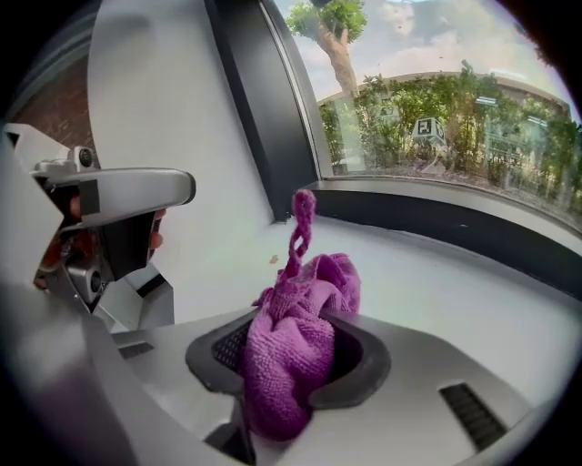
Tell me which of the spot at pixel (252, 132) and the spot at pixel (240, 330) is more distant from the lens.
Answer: spot at pixel (252, 132)
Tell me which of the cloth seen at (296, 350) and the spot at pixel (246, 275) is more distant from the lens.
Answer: spot at pixel (246, 275)
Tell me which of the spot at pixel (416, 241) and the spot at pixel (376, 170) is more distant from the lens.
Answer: spot at pixel (376, 170)
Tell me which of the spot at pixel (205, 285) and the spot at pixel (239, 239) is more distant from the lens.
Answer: spot at pixel (239, 239)
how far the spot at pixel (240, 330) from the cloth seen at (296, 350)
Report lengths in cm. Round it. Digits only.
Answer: 4
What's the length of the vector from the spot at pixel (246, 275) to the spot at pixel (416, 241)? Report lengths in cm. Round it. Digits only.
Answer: 23
